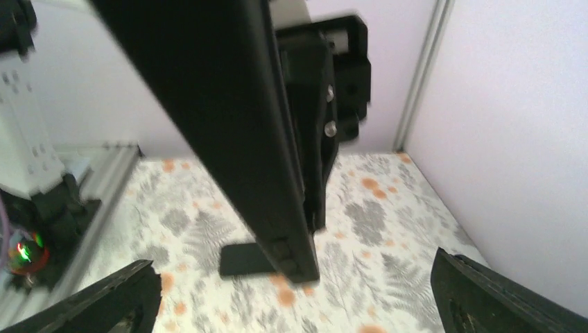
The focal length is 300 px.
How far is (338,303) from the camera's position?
471 mm

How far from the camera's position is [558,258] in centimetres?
43.0

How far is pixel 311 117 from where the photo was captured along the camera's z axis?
11.6 centimetres

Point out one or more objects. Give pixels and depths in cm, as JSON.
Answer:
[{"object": "phone", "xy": [244, 260], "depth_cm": 51.6}]

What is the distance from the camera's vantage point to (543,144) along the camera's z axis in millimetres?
446

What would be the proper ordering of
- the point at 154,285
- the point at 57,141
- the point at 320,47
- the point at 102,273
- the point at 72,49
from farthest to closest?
the point at 57,141 > the point at 72,49 > the point at 102,273 > the point at 320,47 > the point at 154,285

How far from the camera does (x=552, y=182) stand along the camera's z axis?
17.08 inches

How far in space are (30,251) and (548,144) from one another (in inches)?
32.43

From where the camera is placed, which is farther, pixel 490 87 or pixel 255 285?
pixel 490 87

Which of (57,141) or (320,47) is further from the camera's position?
(57,141)

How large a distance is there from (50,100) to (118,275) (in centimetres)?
82.2

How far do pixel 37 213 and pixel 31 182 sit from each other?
59mm

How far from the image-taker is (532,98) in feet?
1.511

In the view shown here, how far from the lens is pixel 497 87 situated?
528mm

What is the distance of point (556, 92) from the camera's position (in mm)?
423

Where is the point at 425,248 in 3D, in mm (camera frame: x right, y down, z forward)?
(250, 151, 569)

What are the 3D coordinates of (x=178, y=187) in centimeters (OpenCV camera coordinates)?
(-26.1, 4.1, 66.3)

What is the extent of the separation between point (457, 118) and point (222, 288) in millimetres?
576
